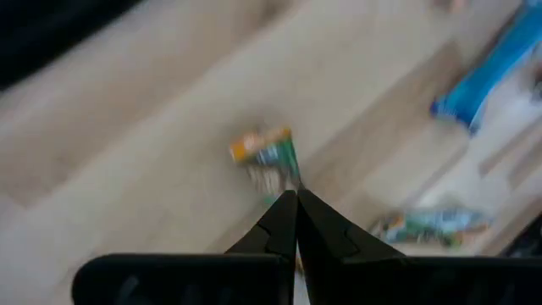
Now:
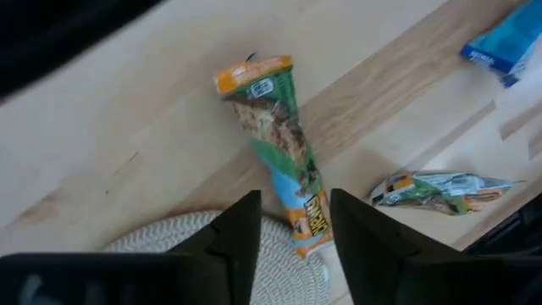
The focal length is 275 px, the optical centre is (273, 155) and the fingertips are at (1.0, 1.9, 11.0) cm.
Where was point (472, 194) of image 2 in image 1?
[461, 228]
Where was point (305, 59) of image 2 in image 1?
[303, 123]
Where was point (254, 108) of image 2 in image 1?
[264, 170]
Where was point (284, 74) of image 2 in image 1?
[285, 141]
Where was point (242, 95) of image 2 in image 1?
[253, 160]
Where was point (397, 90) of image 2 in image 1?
[382, 143]
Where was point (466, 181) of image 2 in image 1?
[454, 218]
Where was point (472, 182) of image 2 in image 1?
[460, 218]
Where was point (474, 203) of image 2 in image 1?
[465, 236]
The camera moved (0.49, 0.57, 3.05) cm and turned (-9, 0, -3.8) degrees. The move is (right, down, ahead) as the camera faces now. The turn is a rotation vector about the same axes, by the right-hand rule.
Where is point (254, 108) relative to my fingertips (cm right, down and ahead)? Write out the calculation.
Same point in image 1: (264, 170)
Lens distortion: small
With the camera's turn undone = (264, 170) rotated by (9, 0, 3.8) degrees = (264, 126)
Parallax in y = 126 - 108 = 18 px
Pixels from centre = 126 - 155 = -29 px
Depth = (focal length · move down - pixels from centre · move ahead) / parallax = (275 · 0.57 - (-29) · 3.05) / 18 = (156.75 - (-88.45)) / 18 = 245.2 / 18 = 13.6 cm
Right of the camera = (x - centre x) · depth / focal length = (254 - 273) · 13.6 / 275 = -0.9 cm
Down from the camera = (y - centre y) · depth / focal length = (108 - 155) · 13.6 / 275 = -2.3 cm
Offset = (right, down, depth) - fingertips = (-0.9, -2.3, 13.6) - (1.0, 1.9, 11.0) = (-1.9, -4.2, 2.6) cm
Is that point where the fingertips would close? no
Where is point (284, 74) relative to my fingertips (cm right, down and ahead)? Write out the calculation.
Same point in image 1: (285, 141)
Lens distortion: small
With the camera's turn undone = (285, 141) rotated by (9, 0, 3.8) degrees = (288, 98)
Parallax in y = 98 - 74 = 24 px
Pixels from centre = 98 - 155 = -57 px
Depth = (focal length · move down - pixels from centre · move ahead) / parallax = (275 · 0.57 - (-57) · 3.05) / 24 = (156.75 - (-173.85)) / 24 = 330.6 / 24 = 13.8 cm
Right of the camera = (x - centre x) · depth / focal length = (284 - 273) · 13.8 / 275 = 0.6 cm
Down from the camera = (y - centre y) · depth / focal length = (74 - 155) · 13.8 / 275 = -4.1 cm
Offset = (right, down, depth) - fingertips = (0.6, -4.1, 13.8) - (1.0, 1.9, 11.0) = (-0.4, -6.0, 2.8) cm
Is that point where the fingertips would close? no
